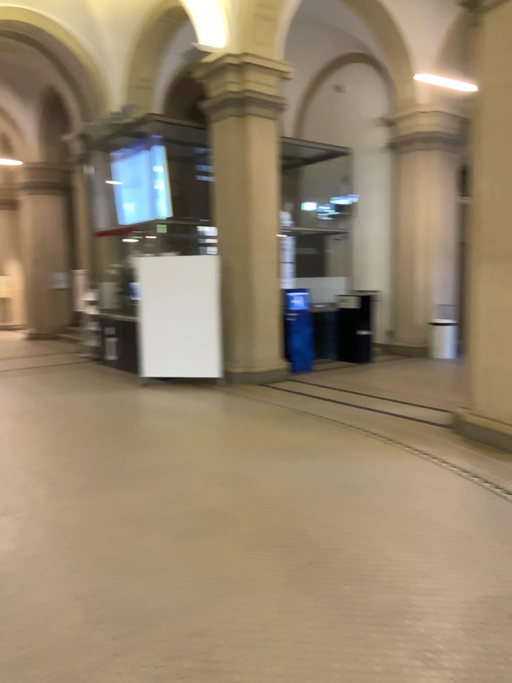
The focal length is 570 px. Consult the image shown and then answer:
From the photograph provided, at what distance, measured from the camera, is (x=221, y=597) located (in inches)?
111

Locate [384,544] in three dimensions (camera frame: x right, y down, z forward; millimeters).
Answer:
(758, 1234, 3354)

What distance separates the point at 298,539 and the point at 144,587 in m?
0.98

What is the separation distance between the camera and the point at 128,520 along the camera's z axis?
148 inches

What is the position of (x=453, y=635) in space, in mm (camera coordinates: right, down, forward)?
(872, 1322, 2510)

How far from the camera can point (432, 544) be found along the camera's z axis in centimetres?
335

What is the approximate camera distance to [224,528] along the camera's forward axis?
11.8ft

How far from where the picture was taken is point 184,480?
14.5 feet

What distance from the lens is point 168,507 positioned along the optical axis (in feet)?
13.0

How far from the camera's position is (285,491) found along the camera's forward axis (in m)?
4.20

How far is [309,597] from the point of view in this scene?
2.82 m

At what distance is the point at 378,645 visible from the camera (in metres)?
2.45

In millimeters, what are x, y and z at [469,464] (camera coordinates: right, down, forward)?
(1749, 1062, 4660)

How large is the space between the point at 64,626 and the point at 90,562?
59 centimetres
